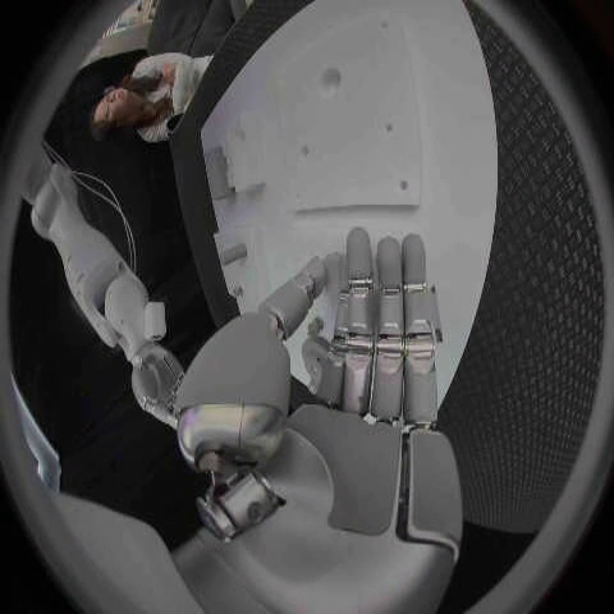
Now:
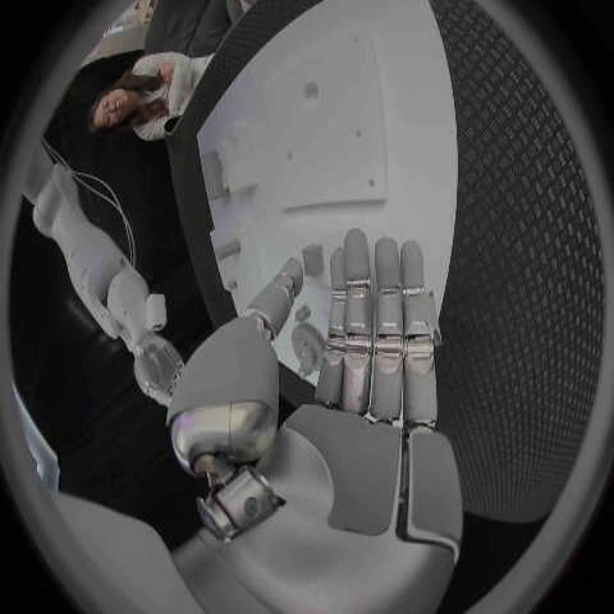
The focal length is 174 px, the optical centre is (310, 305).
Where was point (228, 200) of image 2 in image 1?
[234, 200]
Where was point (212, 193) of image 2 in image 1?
[217, 193]
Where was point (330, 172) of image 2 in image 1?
[354, 170]
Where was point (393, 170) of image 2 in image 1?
[427, 172]
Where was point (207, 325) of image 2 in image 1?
[211, 327]
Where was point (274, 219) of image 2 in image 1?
[285, 222]
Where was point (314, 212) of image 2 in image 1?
[332, 216]
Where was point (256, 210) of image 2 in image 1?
[265, 212]
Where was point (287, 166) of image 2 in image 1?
[301, 163]
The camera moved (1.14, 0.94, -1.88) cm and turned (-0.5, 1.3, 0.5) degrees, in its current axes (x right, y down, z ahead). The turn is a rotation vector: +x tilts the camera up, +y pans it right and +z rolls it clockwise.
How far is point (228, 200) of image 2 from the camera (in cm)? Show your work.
Same point in image 1: (234, 200)
Lens distortion: too large to triangulate
Estimated depth ≈ 23.8 cm
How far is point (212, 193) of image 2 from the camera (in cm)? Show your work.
Same point in image 1: (217, 193)
Lens distortion: too large to triangulate
Estimated depth ≈ 20.8 cm
